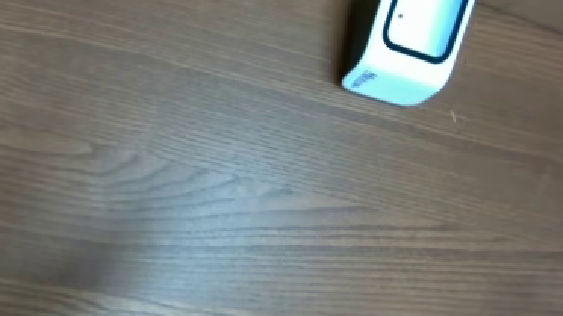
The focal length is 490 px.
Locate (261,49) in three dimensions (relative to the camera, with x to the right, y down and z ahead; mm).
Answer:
(-21, -106, 486)

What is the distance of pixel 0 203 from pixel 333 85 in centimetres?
32.8

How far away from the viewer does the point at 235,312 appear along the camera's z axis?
0.44 meters

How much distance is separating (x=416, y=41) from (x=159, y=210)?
0.28 meters

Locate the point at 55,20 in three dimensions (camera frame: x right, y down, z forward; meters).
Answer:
(-0.200, -0.121, 0.421)

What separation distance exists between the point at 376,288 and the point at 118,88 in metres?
0.31

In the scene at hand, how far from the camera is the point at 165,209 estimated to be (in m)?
0.43

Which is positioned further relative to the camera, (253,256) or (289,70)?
(289,70)

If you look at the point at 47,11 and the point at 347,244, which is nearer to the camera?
the point at 47,11

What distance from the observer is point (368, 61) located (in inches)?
17.99

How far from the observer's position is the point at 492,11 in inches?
23.38

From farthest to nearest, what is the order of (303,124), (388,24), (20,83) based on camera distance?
(303,124)
(388,24)
(20,83)

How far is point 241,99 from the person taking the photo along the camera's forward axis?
471mm

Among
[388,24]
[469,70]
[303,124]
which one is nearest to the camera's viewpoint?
[388,24]

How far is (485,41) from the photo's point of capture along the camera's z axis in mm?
584

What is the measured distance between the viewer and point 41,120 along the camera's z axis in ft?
1.33

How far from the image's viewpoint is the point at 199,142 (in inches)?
17.70

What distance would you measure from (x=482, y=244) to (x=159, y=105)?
1.206 ft

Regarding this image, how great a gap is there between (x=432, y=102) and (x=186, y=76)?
0.870 feet

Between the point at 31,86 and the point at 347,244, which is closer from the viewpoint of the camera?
the point at 31,86

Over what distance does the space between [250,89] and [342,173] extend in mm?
123

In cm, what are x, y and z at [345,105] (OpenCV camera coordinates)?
(6.4, -5.3, 50.9)

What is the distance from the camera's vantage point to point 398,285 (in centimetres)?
50.0
